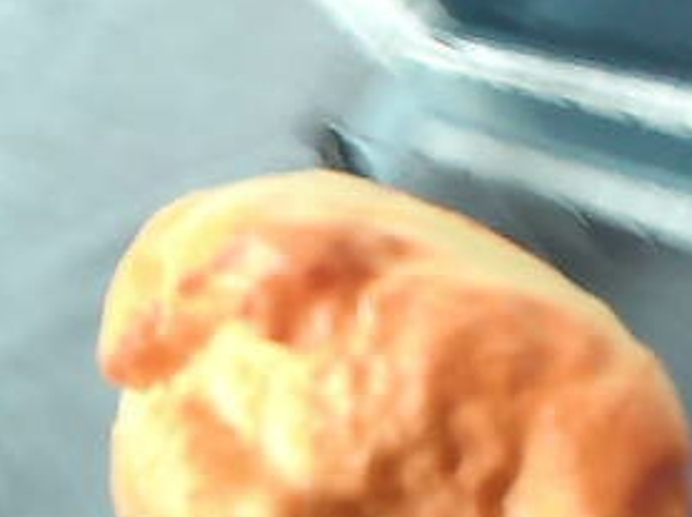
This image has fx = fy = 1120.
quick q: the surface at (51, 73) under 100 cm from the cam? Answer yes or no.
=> Yes
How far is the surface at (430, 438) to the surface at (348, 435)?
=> ~0.6 cm
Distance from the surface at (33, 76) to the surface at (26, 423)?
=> ~26.5 cm
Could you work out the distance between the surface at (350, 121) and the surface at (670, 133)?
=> ~17.6 cm
